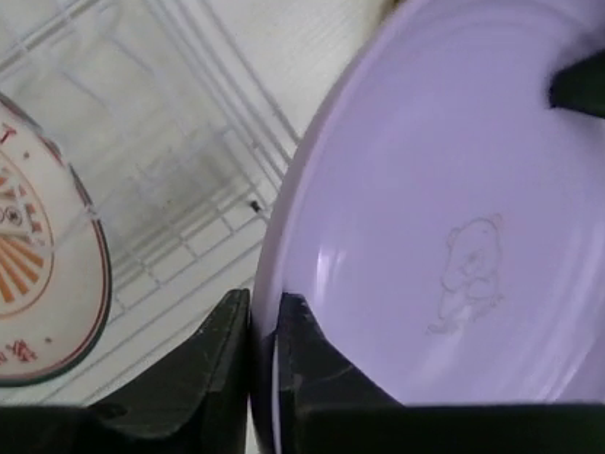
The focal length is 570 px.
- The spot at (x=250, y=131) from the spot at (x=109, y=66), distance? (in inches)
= 3.9
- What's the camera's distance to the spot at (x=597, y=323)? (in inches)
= 9.3
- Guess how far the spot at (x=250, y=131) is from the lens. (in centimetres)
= 39.4
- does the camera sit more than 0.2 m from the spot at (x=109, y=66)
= Yes.
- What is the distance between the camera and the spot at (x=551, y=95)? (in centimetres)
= 19.6
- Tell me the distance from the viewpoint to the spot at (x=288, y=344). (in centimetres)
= 10.5
